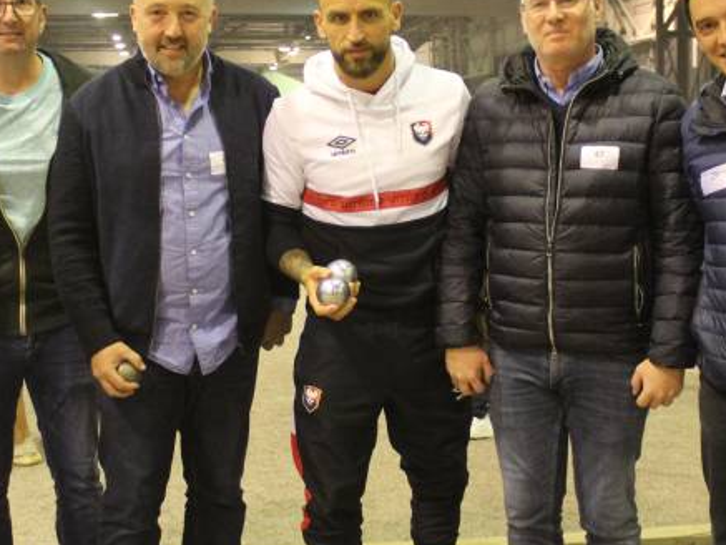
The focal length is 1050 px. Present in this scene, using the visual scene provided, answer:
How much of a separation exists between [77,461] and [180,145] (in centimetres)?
115

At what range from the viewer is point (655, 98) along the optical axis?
3065 mm

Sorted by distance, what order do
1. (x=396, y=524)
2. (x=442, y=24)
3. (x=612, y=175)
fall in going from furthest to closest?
(x=442, y=24) → (x=396, y=524) → (x=612, y=175)

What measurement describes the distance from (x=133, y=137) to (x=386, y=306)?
0.94 meters

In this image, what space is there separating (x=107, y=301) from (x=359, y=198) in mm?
846

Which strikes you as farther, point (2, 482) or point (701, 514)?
point (701, 514)

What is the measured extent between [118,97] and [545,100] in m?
1.31

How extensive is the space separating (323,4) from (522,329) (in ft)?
3.81

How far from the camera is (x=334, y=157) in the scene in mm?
3251

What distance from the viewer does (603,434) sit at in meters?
3.18

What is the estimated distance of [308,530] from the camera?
3.47 m

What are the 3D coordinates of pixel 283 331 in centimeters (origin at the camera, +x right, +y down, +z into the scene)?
(-27, 20, 356)

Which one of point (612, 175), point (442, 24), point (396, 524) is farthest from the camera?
point (442, 24)

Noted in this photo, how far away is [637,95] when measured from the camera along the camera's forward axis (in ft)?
10.1

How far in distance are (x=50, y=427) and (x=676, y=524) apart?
2836mm

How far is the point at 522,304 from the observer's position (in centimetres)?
318

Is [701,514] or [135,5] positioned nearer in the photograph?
[135,5]

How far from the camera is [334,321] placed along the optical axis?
131 inches

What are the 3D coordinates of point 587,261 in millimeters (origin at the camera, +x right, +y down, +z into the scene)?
(655, -33, 3089)

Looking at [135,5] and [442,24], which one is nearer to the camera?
[135,5]

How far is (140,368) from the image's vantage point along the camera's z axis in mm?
3169

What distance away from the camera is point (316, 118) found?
3.27m

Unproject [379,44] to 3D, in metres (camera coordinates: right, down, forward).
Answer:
(0.05, -0.70, 3.19)
